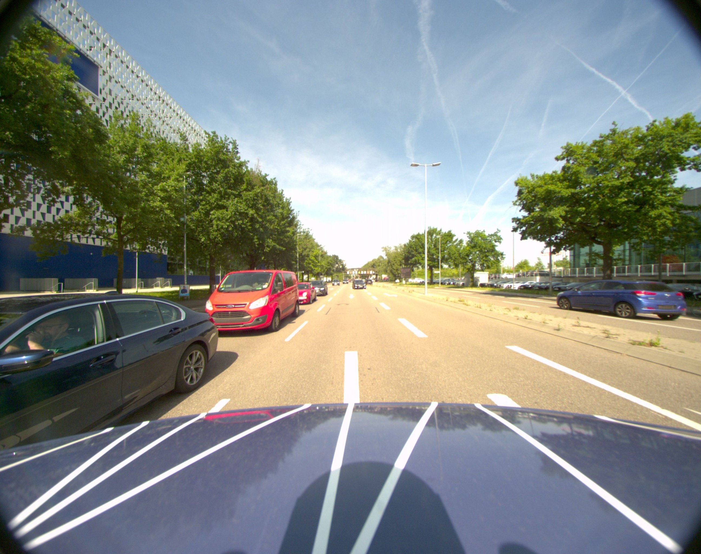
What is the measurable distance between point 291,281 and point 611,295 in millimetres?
12647

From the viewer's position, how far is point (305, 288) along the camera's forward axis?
17.0 metres

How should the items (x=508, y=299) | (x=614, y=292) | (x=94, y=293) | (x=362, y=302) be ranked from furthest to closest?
(x=94, y=293)
(x=508, y=299)
(x=362, y=302)
(x=614, y=292)

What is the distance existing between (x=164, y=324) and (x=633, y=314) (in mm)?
13967

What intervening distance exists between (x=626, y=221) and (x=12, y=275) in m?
45.8

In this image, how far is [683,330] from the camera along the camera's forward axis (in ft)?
25.1

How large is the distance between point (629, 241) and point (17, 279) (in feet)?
161

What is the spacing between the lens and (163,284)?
3409 centimetres

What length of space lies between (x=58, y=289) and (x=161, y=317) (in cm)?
3253

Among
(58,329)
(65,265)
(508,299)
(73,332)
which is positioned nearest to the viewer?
(58,329)

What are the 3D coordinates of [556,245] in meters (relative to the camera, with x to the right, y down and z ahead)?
(18.71, -3.14, 22.45)

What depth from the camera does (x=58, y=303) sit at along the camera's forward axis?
49.8ft

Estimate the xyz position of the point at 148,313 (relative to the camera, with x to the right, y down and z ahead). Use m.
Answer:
(-2.59, 0.43, 3.14)

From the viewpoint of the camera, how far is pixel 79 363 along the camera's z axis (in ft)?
7.59

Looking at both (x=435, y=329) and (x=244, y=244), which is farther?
(x=244, y=244)

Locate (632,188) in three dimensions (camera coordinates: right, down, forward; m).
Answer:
(16.81, -5.41, 14.71)

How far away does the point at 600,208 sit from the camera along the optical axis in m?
15.3

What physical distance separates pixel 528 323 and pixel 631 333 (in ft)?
9.29

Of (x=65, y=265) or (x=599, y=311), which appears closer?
(x=599, y=311)

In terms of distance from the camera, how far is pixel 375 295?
23169 mm

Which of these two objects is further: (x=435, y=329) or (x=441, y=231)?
(x=441, y=231)

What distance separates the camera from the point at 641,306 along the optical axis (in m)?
8.58

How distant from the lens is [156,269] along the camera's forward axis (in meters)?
35.1
